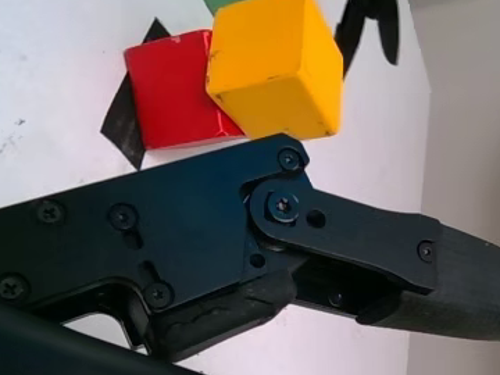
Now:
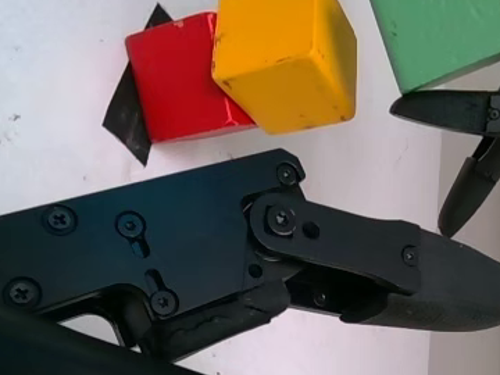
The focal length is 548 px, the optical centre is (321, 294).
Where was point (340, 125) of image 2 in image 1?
[325, 140]
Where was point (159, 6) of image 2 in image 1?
[157, 21]
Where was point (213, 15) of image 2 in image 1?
[208, 33]
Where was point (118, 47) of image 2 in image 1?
[117, 59]
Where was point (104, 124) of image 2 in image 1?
[102, 131]
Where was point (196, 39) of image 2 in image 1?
[192, 54]
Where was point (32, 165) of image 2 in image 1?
[34, 168]
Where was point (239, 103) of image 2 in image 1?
[230, 115]
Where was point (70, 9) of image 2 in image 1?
[73, 22]
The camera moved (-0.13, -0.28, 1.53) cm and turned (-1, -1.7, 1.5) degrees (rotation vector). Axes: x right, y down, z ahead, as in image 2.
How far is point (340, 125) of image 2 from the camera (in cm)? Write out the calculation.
Match in image 1: (325, 140)
Lens distortion: small
Without the rotation = (325, 140) rotated by (1, 1.7, -1.5) degrees = (337, 129)
Disparity in y = 129 − 125 = 4 px, too small to triangulate
Depth ≈ 51.6 cm
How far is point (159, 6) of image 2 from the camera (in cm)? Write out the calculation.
Match in image 1: (157, 21)
Lens distortion: small
Without the rotation = (157, 21) rotated by (1, 1.7, -1.5) degrees = (166, 16)
Disparity in y = 16 − 6 = 10 px
Pixels from centre = 16 − 294 = -278 px
Depth = (focal length × move down − pixels from centre × move ahead) ÷ disparity = (548 × (-0.28) − (-278) × 1.53) ÷ 10 = (-153.44 − (-425.34)) ÷ 10 = 271.9 ÷ 10 = 27.2 cm
